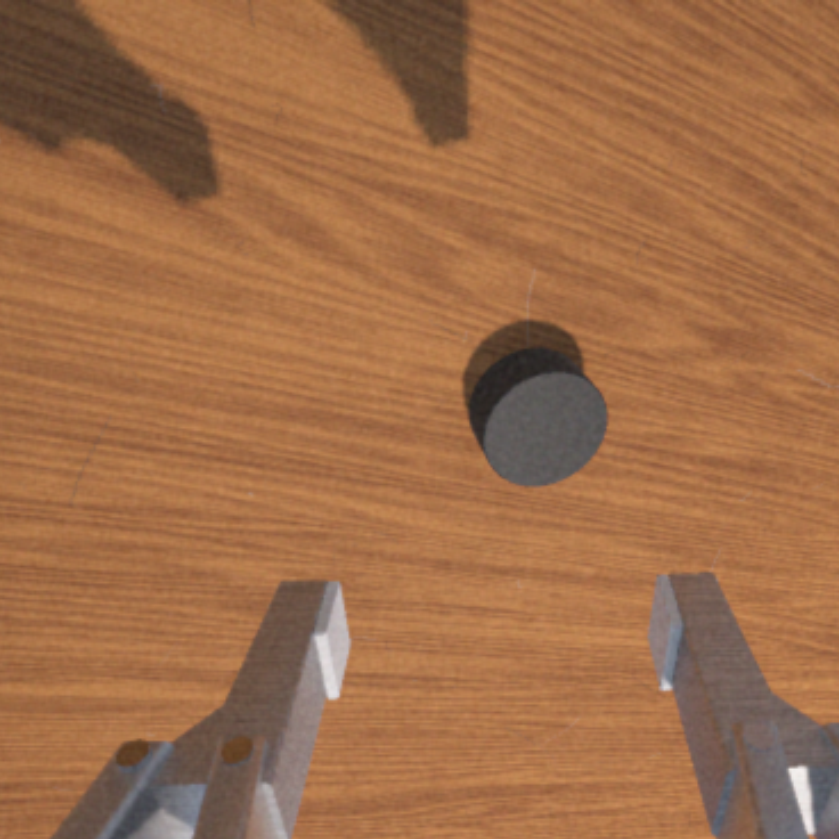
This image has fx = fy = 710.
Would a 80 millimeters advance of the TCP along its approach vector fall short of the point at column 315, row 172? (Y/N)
Y
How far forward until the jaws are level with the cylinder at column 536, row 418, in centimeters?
11.6 centimeters
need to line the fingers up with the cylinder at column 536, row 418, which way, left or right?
Right
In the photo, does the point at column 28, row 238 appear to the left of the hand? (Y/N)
Y
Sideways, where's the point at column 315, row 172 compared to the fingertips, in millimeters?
Left by 53 millimeters
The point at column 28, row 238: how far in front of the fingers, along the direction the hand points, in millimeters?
98 millimeters
